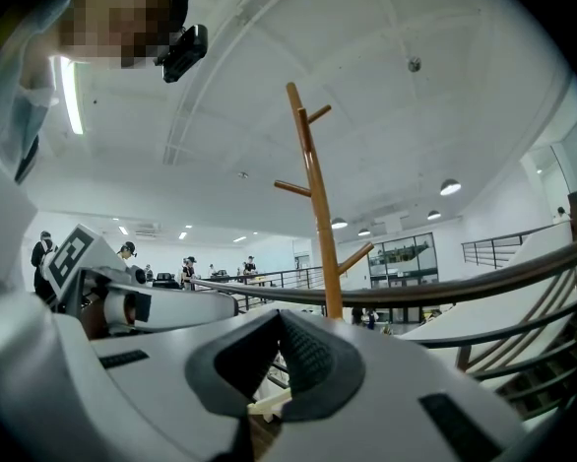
* **extra depth of the surface at column 317, row 254 over the surface at column 359, row 104:** 3.6 meters
* **the rack located at column 315, row 200 depth value:** 0.3 meters
* **Euclidean the rack located at column 315, row 200–the surface at column 198, row 157:** 3.2 meters
* **the surface at column 160, row 209 distance from viewpoint:** 2.7 meters
* **the surface at column 198, row 157 range from camera:** 2.5 meters
* **d_depth(the surface at column 182, row 173, the surface at column 163, row 150):** 0.6 meters
* **Euclidean the surface at column 160, row 209–the surface at column 408, row 186:** 7.1 meters
